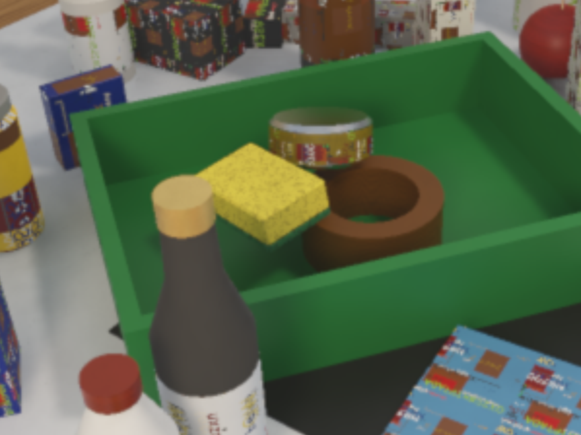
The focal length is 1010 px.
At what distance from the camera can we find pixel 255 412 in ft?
1.890

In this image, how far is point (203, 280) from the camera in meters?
0.519

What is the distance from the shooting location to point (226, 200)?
0.766m

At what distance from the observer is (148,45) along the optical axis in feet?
3.602

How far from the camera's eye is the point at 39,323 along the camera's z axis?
2.553 feet

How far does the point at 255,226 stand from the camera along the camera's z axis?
746mm

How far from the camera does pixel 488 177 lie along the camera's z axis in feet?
2.933

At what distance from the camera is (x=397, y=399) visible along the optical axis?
0.691 m

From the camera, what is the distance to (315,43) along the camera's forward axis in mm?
997
